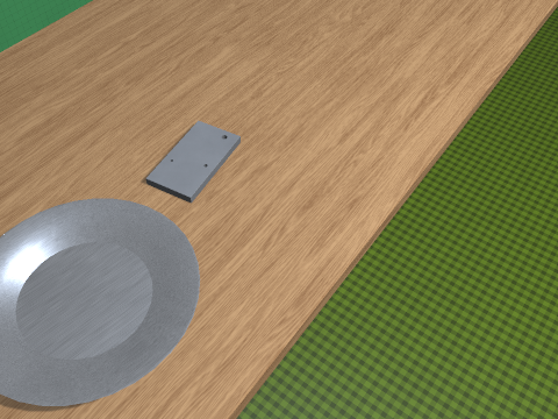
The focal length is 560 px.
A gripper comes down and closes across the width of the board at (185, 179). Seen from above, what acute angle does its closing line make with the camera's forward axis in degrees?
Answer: 63 degrees
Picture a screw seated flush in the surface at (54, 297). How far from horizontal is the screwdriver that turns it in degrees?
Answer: 90 degrees
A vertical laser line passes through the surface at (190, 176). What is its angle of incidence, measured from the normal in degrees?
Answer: 0 degrees
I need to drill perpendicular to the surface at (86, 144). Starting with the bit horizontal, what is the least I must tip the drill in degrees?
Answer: 90 degrees
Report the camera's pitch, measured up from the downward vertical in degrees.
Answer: 40 degrees
